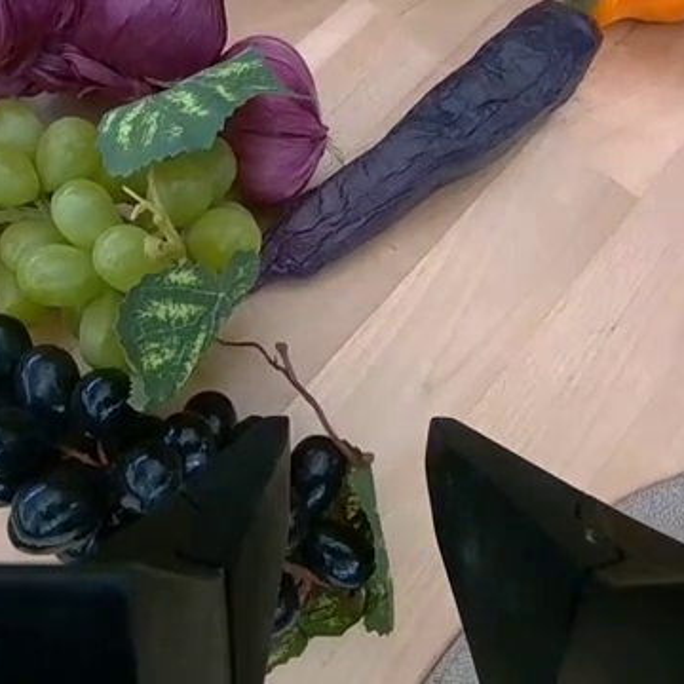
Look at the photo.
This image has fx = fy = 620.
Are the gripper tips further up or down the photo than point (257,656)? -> up
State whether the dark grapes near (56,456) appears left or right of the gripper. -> left
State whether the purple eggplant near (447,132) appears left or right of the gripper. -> right
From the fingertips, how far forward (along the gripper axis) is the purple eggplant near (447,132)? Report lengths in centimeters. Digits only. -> 14.6
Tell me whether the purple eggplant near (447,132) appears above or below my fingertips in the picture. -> above
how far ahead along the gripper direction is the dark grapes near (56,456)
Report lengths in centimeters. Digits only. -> 5.9
